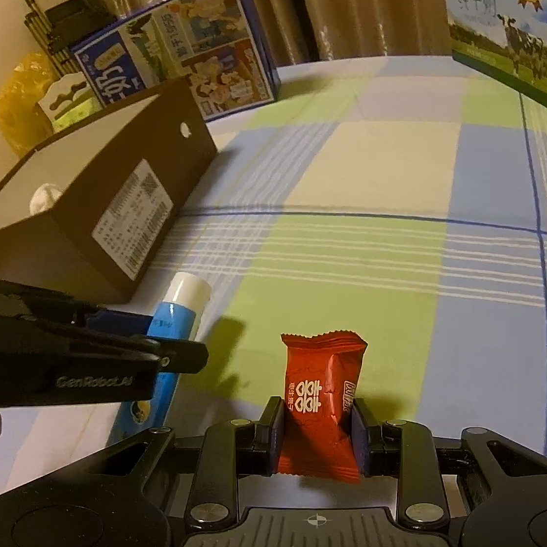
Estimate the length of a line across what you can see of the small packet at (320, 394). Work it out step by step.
Physical span: about 5.6 cm
Edge pixels: (316, 476), (324, 334)
Apparent span = sqrt((324 - 316)^2 + (476 - 334)^2) = 142 px
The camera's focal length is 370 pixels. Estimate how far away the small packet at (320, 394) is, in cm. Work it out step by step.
Depth = focal length * physical span / apparent span = 370 * 5.6 / 142 = 14.6 cm
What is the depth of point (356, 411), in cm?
12.3
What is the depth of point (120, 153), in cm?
27.2
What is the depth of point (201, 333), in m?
0.265
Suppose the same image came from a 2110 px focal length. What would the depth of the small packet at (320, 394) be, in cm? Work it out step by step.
Depth = focal length * physical span / apparent span = 2110 * 5.6 / 142 = 83.2 cm
